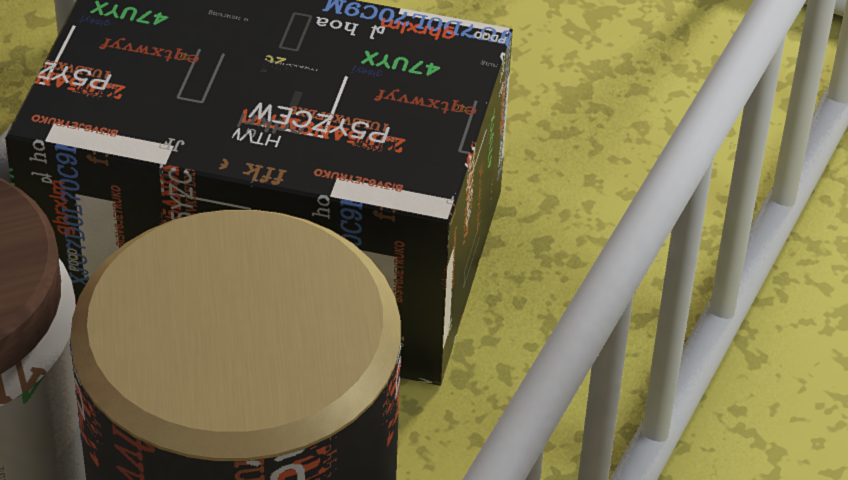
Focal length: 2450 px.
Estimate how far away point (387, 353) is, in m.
0.543
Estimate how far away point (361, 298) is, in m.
0.551
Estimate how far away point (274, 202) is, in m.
0.639
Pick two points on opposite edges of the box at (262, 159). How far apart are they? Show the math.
True size: about 14.2 cm
Edges: (22, 105), (494, 211)
Apparent size = sqrt((494 - 22)^2 + (211 - 105)^2) = 484 px
